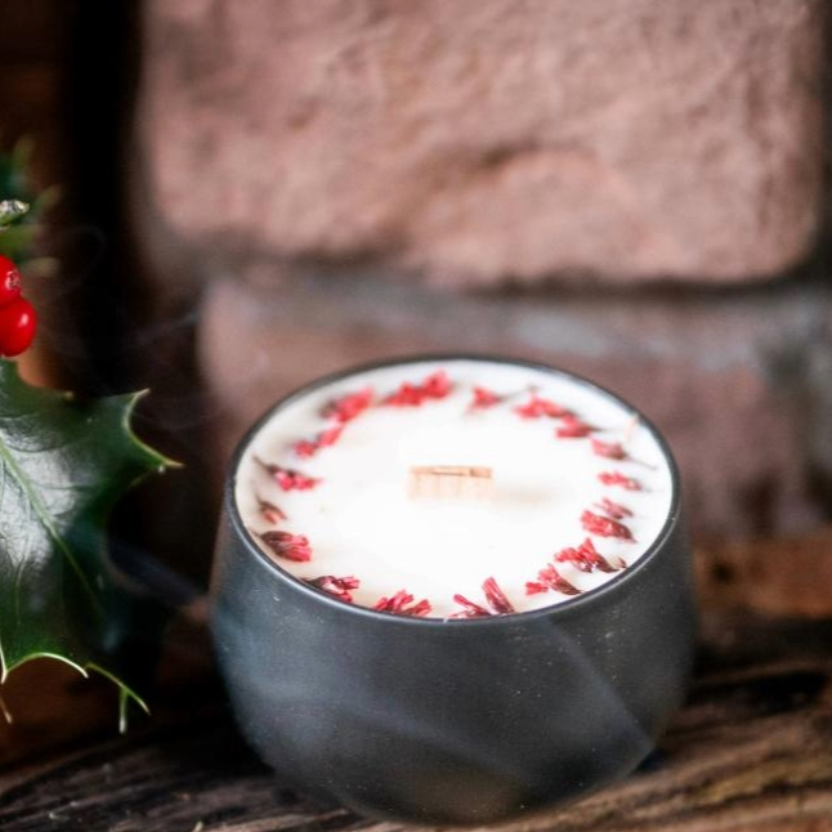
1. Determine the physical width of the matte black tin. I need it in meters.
Around 0.079 m.
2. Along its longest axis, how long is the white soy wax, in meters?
Around 0.080 m.
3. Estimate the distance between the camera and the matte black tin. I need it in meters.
Around 0.358 m.
